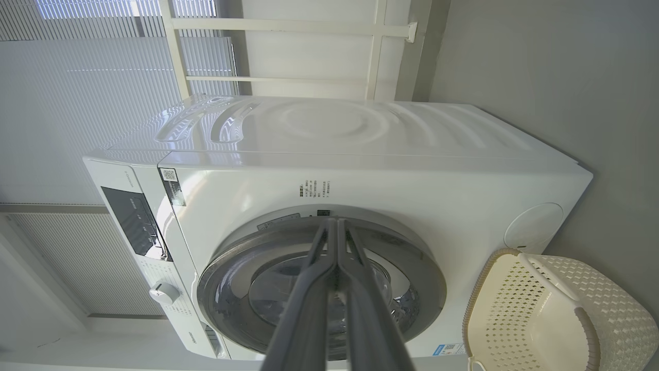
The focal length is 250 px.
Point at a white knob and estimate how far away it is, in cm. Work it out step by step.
Location: (163, 292)
Edge pixels: (152, 287), (175, 299)
Size in the image = √((175 - 152)² + (299 - 287)²) = 26 px
True size ≈ 5.0 cm
Depth = focal length · true size / size in the image = 250 · 5.0 / 26 = 48.1 cm
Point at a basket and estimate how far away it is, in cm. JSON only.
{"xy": [554, 320], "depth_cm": 46.3}
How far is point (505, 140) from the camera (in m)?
0.457
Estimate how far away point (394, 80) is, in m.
1.043
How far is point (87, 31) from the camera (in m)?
0.902
